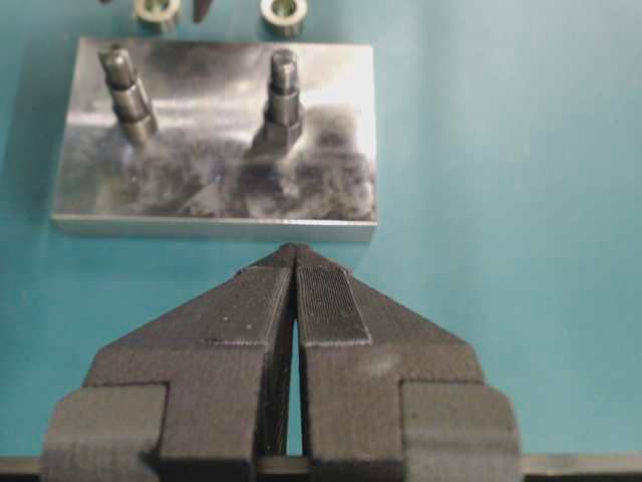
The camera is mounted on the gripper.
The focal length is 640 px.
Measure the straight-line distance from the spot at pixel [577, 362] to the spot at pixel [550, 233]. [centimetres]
6.4 centimetres.
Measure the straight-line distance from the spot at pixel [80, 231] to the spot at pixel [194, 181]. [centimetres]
6.0 centimetres.
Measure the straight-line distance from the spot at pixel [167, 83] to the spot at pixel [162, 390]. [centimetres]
26.4 centimetres.
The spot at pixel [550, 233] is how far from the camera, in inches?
12.6 inches.
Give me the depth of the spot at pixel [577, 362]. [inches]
11.6 inches.
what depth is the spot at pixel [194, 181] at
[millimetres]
298 millimetres.
